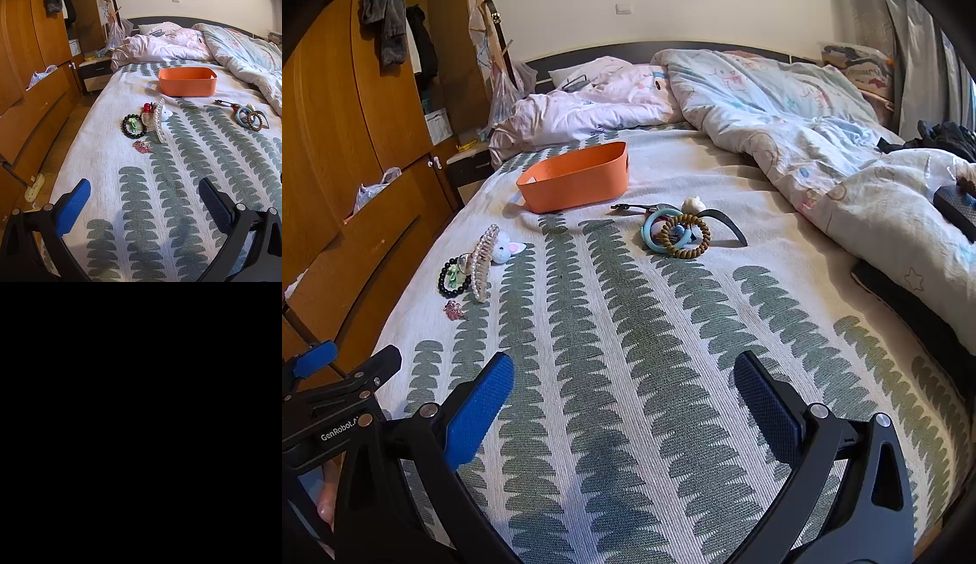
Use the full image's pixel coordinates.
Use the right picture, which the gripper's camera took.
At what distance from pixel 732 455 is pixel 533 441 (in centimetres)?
14.6

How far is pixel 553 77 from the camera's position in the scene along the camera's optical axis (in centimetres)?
110.8

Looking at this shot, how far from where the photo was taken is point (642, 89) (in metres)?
0.837

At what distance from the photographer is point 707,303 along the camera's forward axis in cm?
23.3

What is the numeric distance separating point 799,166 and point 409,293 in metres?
0.673

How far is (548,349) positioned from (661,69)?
1.152m

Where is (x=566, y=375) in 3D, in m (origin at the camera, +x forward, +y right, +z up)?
(0.213, -0.048, -0.081)

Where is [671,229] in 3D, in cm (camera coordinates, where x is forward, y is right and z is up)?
(30.7, 5.4, 5.6)

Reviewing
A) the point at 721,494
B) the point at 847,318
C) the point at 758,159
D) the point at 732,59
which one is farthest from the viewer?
the point at 732,59

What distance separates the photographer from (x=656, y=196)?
0.420 meters

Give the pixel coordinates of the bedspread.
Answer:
(628, 330)

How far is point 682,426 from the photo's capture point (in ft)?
0.520

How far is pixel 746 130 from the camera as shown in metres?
0.447

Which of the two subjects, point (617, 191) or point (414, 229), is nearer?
point (617, 191)

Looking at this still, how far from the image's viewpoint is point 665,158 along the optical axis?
1.835 ft

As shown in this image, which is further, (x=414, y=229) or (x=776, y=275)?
(x=414, y=229)

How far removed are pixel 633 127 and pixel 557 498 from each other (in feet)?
3.205

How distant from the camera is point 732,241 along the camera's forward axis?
1.037ft
